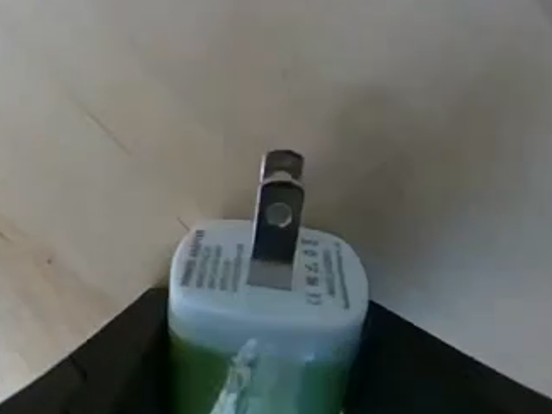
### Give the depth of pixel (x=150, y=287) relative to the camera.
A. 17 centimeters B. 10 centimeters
B

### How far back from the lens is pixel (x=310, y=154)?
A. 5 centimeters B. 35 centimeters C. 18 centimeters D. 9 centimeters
D

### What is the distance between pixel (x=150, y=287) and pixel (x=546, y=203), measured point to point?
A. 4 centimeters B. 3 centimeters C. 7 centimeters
C

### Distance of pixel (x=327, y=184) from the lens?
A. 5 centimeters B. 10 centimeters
B

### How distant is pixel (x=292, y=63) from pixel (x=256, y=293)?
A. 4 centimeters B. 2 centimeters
A

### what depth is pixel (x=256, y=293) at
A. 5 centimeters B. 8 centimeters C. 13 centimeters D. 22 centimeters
B

